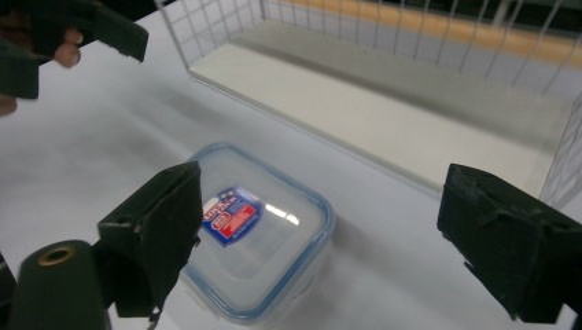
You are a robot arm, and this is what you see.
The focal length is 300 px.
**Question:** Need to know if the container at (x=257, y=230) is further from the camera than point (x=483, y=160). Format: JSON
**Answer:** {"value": false}

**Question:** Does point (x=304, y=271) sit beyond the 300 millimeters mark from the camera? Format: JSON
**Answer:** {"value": false}

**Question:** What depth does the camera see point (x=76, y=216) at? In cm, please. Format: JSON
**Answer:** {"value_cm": 27.2}

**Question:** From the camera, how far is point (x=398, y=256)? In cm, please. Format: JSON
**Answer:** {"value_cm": 21.7}

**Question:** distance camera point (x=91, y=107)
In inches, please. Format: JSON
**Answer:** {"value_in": 15.0}

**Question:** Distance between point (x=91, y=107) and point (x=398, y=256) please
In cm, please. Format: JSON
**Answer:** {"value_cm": 39.7}

